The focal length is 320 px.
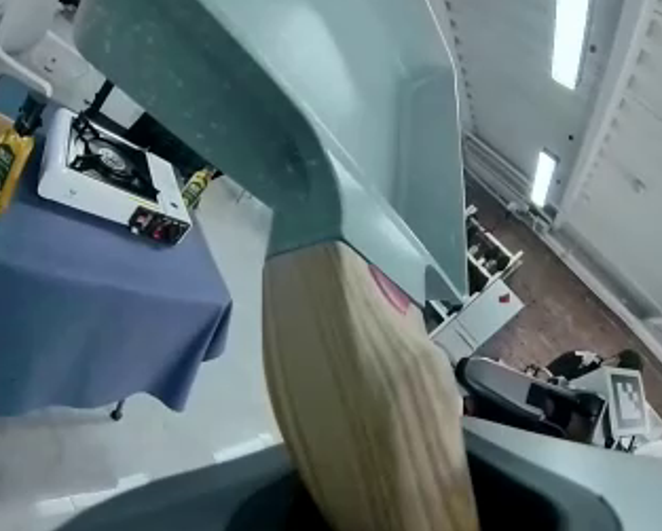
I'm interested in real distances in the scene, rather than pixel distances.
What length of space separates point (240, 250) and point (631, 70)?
3005 mm

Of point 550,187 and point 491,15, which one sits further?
point 550,187

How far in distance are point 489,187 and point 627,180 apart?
228.7 cm

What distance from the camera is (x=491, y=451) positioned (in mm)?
65

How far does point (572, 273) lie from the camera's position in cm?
363.2

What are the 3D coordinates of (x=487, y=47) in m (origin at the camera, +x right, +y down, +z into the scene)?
(1.402, -2.100, 2.410)

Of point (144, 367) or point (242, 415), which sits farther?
point (242, 415)

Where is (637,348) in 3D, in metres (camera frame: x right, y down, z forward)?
(4.171, 1.239, 3.116)

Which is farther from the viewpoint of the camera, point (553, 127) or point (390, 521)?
point (553, 127)

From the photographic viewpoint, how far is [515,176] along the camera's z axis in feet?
11.881

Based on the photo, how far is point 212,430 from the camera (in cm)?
117.8

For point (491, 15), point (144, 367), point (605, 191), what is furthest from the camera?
point (605, 191)

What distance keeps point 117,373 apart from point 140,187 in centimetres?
40.3

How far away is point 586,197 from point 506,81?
155.3 cm

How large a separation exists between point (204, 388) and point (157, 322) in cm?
79.0

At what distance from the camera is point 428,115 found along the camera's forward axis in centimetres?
17.9

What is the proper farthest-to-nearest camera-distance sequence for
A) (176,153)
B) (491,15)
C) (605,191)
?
(605,191)
(491,15)
(176,153)

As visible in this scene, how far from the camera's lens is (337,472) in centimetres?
5.7

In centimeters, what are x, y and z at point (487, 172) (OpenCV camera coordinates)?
(220.7, -135.0, 408.4)

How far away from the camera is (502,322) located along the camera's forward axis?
12.316ft

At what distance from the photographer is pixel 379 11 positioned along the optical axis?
162 mm

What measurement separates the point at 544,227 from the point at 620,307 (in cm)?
151.6

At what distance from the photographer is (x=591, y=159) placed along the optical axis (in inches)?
83.38
